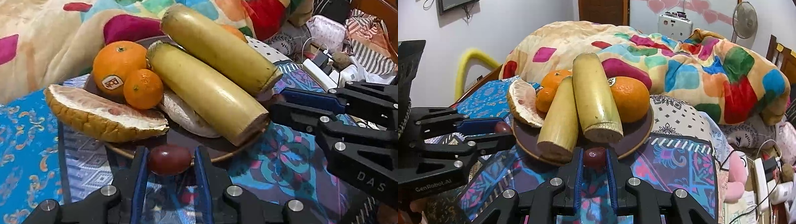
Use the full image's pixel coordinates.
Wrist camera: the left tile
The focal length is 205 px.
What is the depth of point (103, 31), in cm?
36.3
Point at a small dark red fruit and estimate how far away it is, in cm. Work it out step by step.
Location: (170, 159)
Edge pixels: (169, 144), (169, 175)
Size in pixels = 175 − 144 = 31 px
True size ≈ 1.8 cm
Depth = focal length × true size ÷ size in pixels = 205 × 1.8 ÷ 31 = 11.9 cm
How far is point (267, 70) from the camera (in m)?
0.145
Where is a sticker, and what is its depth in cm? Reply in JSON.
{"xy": [112, 83], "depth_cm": 17.5}
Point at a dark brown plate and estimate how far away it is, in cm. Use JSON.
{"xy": [216, 155], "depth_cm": 13.9}
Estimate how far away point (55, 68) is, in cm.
35.0
